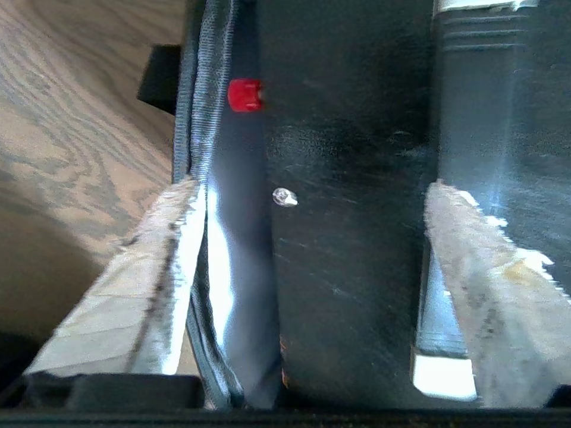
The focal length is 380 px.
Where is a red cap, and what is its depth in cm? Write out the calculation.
Position in the image: (244, 100)
Endpoints: (244, 78), (244, 112)
Size in the image = 112 - 78 = 34 px
True size ~ 1.3 cm
Depth = focal length * true size / size in the image = 380 * 1.3 / 34 = 14.5 cm
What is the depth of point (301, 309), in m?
0.182
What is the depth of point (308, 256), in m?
0.169
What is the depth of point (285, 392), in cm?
20.4
